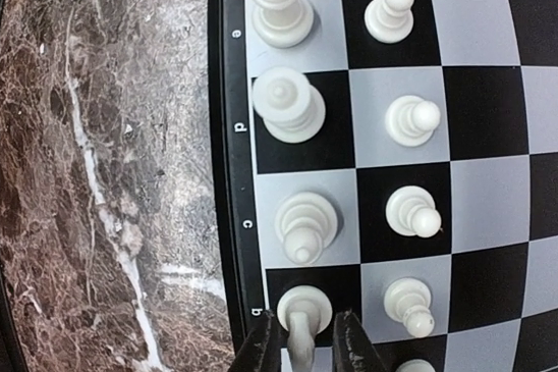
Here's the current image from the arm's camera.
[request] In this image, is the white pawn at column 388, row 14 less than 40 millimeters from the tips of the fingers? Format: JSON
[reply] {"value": false}
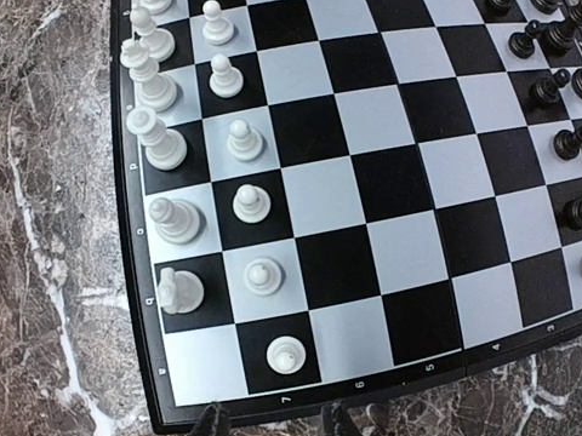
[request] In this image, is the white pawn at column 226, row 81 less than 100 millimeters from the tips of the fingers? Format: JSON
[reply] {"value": false}
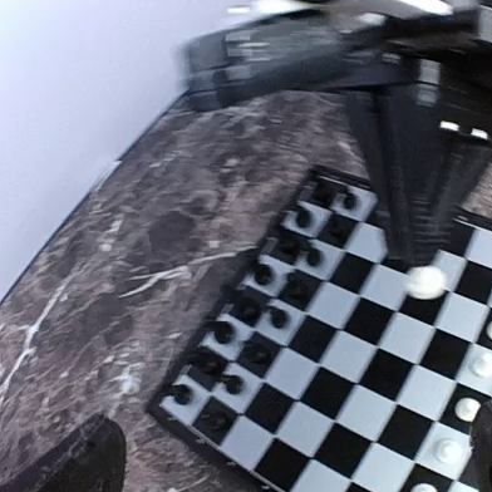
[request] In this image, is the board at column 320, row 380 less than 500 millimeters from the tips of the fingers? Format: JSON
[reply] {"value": true}
